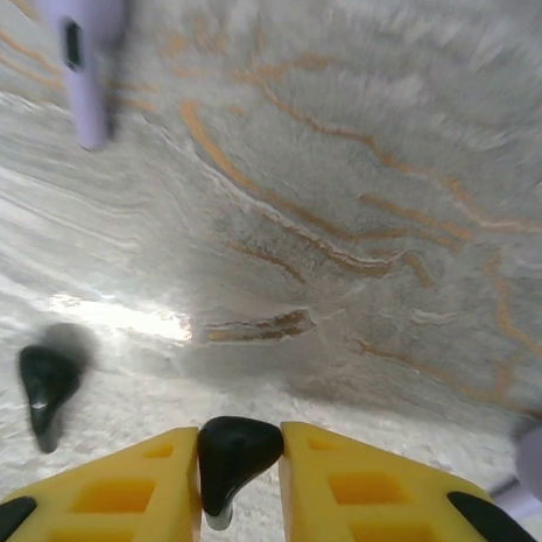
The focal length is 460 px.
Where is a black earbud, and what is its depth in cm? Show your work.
Location: (237, 443)
Edges: (197, 441), (250, 481)
Size in the image = sqrt((250 - 197)**2 + (481 - 441)**2) = 66 px
Actual size ~ 1.3 cm
Depth = focal length * actual size / size in the image = 460 * 1.3 / 66 = 9.1 cm
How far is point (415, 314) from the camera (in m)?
0.095
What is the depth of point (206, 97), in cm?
8.8
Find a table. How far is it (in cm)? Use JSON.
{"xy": [129, 239], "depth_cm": 10.1}
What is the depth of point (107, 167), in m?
0.096
